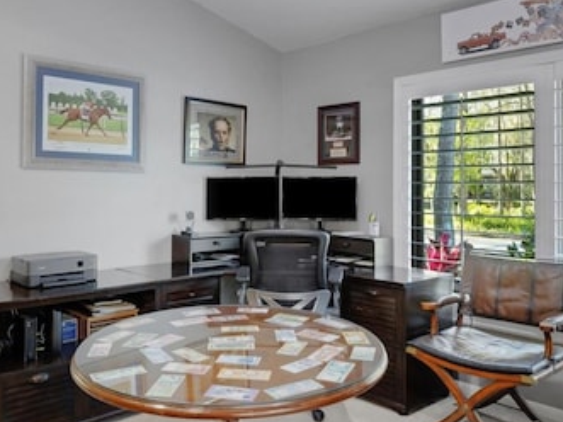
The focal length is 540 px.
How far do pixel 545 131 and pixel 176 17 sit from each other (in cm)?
268

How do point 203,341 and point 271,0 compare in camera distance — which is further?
point 271,0

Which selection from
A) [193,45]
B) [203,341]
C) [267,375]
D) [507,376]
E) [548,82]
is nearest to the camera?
[267,375]

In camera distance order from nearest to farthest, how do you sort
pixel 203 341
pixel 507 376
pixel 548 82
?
pixel 203 341 → pixel 507 376 → pixel 548 82

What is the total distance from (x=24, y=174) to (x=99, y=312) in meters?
0.98

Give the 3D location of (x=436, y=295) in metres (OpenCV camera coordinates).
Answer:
(0.99, 0.54, 3.65)

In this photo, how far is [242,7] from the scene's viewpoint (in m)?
4.16

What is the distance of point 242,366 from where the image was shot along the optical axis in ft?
6.16

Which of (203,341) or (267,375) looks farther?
(203,341)

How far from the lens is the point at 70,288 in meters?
3.01

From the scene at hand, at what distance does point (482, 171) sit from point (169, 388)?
9.03 ft

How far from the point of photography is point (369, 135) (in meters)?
4.28

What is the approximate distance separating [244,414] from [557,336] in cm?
255

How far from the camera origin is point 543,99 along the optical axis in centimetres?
342

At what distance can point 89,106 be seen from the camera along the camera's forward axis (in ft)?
11.6

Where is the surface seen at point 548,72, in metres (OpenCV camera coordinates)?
(1.61, -0.85, 3.39)

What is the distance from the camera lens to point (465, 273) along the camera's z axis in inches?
139

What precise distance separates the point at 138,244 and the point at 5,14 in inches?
68.9

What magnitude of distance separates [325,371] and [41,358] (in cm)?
186

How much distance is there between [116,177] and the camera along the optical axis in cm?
374

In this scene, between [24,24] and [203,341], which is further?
[24,24]

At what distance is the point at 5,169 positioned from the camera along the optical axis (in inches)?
124

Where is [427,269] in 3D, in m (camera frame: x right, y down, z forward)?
(1.02, 0.41, 3.98)
